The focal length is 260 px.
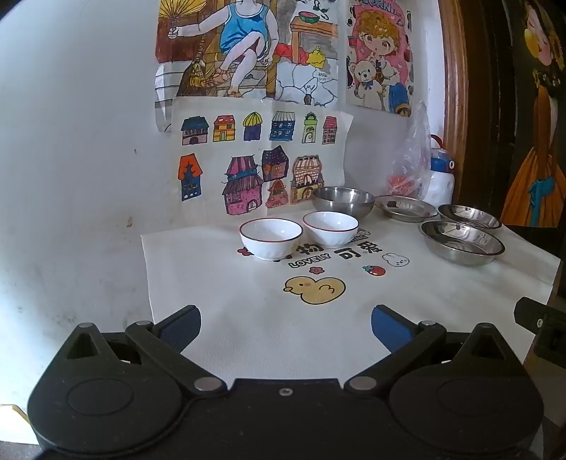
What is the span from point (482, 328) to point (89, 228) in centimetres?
51.7

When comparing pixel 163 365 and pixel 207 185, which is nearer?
pixel 163 365

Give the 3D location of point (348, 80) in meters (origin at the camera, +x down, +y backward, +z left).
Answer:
(-0.369, -0.504, -0.144)

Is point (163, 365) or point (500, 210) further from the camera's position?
point (500, 210)

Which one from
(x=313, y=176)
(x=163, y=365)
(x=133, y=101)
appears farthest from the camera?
(x=313, y=176)

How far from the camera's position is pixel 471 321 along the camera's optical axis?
0.781ft

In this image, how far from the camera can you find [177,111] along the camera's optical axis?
14.92 inches

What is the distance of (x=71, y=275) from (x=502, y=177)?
4.234 feet

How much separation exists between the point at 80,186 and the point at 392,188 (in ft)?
2.277

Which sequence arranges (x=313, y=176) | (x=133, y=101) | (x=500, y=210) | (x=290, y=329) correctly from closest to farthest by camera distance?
1. (x=290, y=329)
2. (x=133, y=101)
3. (x=313, y=176)
4. (x=500, y=210)

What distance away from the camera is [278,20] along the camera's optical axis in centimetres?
38.0

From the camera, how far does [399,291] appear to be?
0.985ft

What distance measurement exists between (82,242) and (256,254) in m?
0.325

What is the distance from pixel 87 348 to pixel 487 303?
0.389 meters

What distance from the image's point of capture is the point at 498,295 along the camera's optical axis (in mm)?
274

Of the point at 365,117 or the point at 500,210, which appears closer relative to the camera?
the point at 365,117

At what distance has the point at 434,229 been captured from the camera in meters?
0.427

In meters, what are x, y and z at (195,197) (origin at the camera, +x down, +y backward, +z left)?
(-0.083, -0.456, 0.162)

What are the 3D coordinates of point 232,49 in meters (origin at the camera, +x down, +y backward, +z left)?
(-0.346, -0.373, 0.095)

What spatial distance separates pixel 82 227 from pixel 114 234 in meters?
0.065

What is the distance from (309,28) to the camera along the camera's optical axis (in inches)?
16.27

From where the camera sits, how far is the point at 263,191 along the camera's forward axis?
0.514m

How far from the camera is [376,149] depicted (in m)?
0.619
